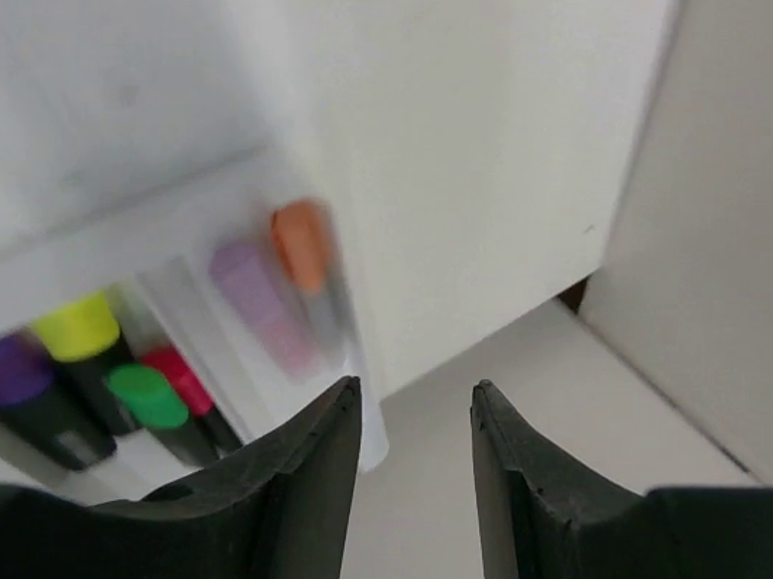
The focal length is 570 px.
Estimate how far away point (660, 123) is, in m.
0.38
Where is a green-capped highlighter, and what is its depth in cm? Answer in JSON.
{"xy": [139, 385], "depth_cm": 23.9}
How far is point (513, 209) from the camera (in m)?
0.37
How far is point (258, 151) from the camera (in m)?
0.23
